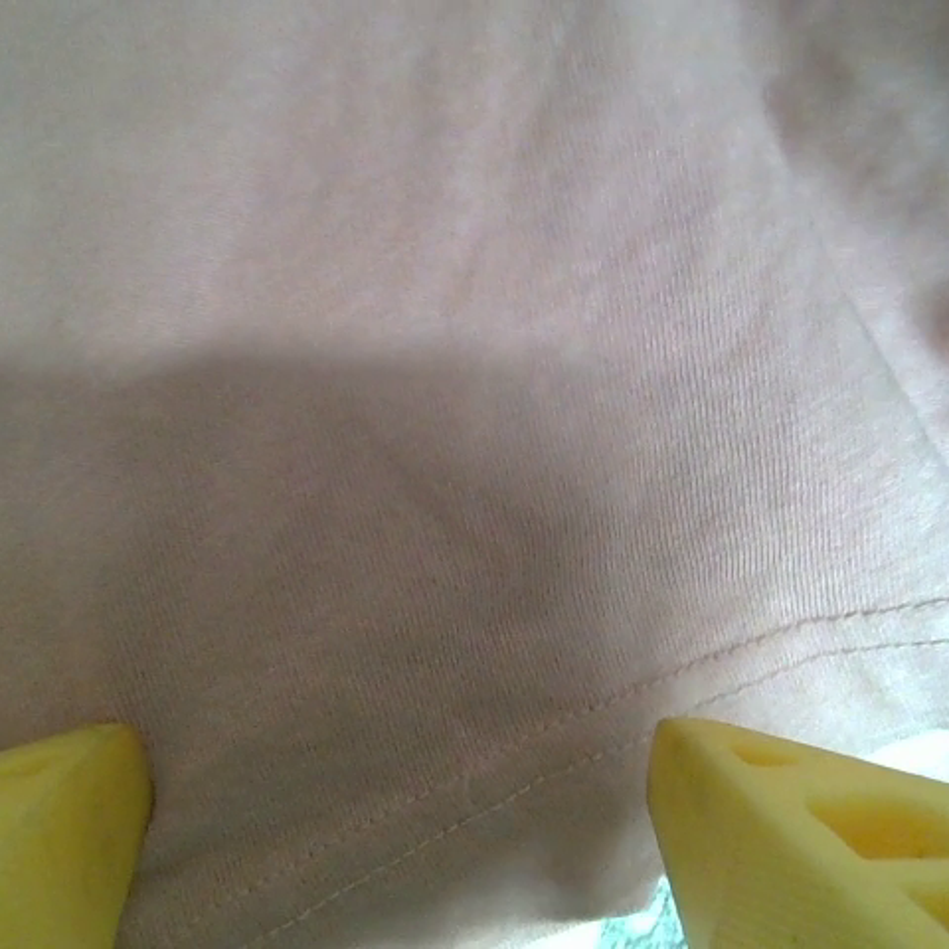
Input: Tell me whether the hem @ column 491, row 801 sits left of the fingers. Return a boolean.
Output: False
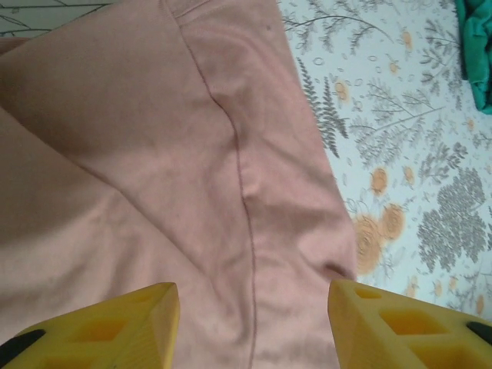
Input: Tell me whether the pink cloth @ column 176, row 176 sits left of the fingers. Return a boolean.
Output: True
